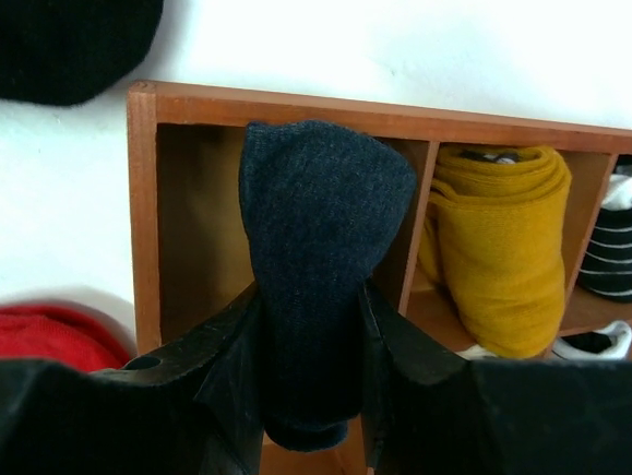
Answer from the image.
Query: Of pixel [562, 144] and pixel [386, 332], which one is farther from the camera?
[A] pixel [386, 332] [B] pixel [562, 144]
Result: B
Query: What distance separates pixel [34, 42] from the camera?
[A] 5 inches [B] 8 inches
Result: A
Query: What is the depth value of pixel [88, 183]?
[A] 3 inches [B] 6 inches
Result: B
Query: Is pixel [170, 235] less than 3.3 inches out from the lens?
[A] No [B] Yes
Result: A
